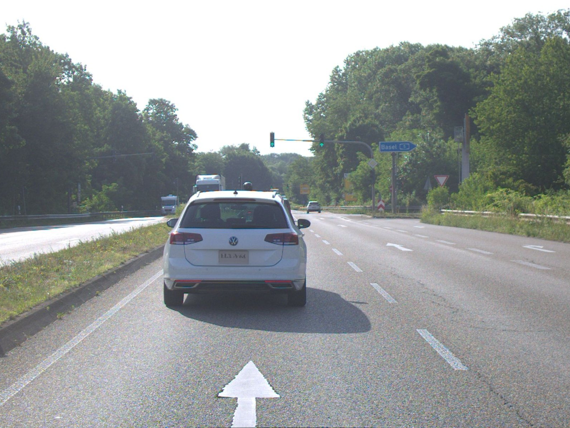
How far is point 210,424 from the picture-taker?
26.0 ft

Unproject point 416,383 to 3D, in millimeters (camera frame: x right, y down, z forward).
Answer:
(1033, 1315, 9563)

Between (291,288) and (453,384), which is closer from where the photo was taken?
(453,384)

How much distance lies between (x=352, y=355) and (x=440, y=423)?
332 centimetres

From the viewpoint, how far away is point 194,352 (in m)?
11.4

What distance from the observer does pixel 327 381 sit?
384 inches

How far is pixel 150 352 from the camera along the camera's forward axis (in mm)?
11324

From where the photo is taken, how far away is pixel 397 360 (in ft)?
35.8

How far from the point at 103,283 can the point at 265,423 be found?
9987 millimetres

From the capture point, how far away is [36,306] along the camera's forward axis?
44.7 feet

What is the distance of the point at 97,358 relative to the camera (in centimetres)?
1090

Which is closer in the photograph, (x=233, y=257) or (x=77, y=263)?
(x=233, y=257)

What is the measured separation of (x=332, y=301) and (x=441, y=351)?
4.84m

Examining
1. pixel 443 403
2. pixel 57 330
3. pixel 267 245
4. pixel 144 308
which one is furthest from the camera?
pixel 144 308

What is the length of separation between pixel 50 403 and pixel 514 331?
5.97 meters

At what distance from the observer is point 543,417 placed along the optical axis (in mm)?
8111

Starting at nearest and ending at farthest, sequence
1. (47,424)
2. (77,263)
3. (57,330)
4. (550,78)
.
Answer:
1. (47,424)
2. (57,330)
3. (77,263)
4. (550,78)

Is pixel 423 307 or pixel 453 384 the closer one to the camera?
pixel 453 384

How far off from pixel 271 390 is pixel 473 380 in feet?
5.73

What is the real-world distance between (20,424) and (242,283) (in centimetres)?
600

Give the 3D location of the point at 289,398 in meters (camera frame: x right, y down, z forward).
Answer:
(0.03, 1.35, 9.01)

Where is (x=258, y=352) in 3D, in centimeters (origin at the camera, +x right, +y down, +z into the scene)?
(-25, 128, 1131)

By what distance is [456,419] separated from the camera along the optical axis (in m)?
8.18
